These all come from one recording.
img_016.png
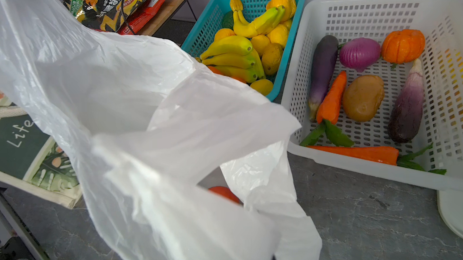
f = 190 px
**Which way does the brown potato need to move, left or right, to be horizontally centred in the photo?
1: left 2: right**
1

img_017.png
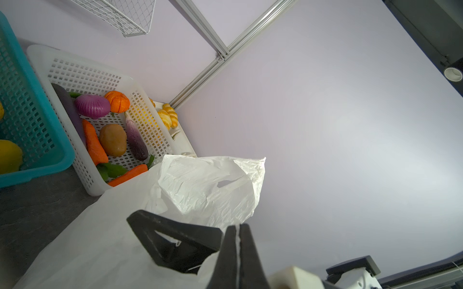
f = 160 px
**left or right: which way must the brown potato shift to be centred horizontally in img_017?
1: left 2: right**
2

